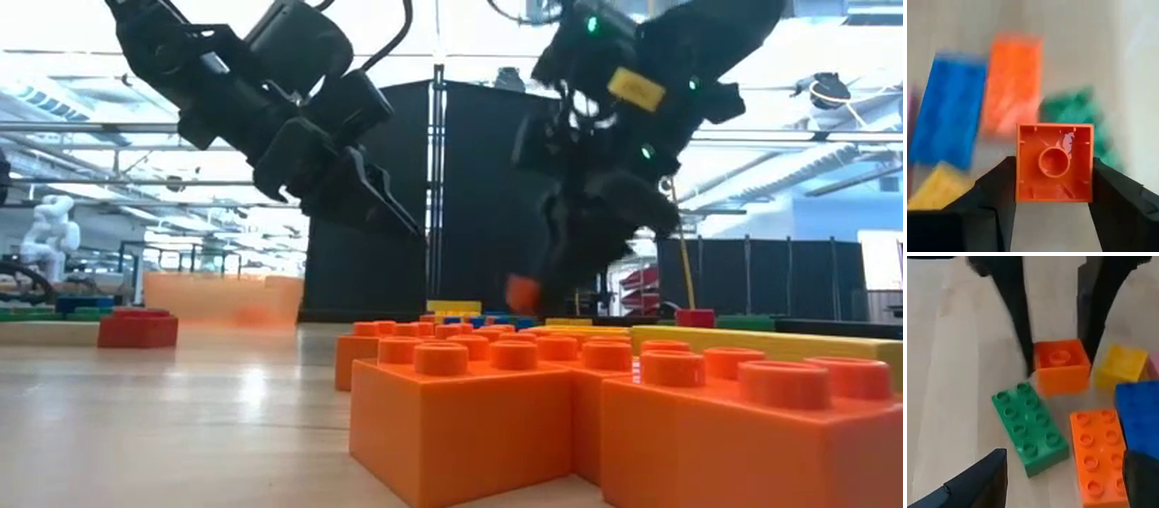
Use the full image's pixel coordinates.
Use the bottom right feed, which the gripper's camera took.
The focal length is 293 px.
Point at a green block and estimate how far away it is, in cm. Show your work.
Position in the image: (1029, 428)
Opposite edges: (1009, 437), (1051, 417)
Apparent size = sqrt((1051 - 1009)^2 + (437 - 417)^2) = 47 px
Physical size: about 3.1 cm
Distance = focal length * physical size / apparent size = 293 * 3.1 / 47 = 19.3 cm
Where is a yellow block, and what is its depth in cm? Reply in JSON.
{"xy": [1120, 366], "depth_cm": 21.8}
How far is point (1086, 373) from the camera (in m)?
0.172
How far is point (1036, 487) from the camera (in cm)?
19.2
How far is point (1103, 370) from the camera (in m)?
0.218
